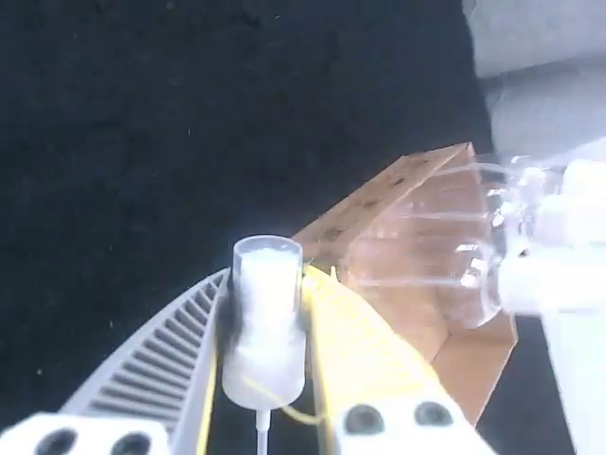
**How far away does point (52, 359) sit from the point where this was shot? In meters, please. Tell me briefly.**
The estimated depth of point (52, 359) from the camera is 0.159 meters.

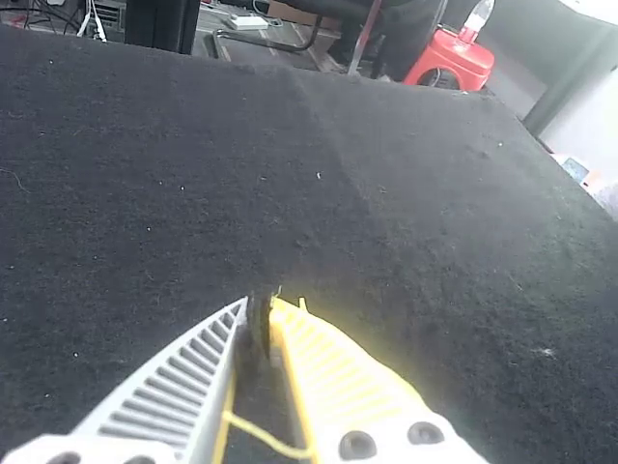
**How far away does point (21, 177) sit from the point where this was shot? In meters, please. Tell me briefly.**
The estimated depth of point (21, 177) from the camera is 0.235 meters.

